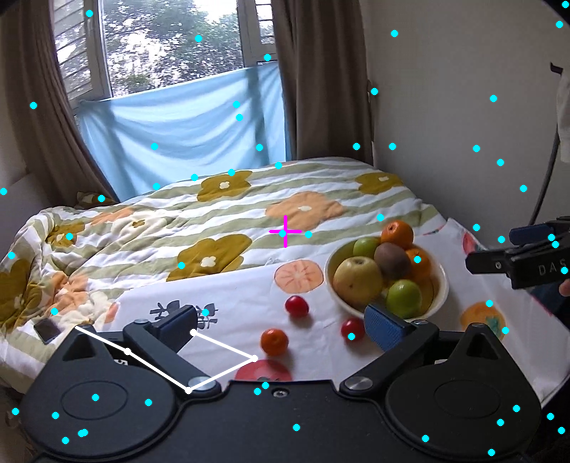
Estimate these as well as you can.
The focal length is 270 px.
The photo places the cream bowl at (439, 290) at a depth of 35.4 cm.
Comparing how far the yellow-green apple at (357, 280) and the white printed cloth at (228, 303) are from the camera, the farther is the white printed cloth.
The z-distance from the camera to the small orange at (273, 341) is 31.8 cm.
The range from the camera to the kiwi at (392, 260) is 35.5 cm.
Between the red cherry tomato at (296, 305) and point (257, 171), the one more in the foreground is the red cherry tomato at (296, 305).
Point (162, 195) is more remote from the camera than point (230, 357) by 90.9 cm.
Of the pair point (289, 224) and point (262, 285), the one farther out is point (289, 224).
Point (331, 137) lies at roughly 150.5 cm from the camera.
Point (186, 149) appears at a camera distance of 150.6 cm.
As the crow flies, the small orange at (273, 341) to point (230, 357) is 6.8 cm.
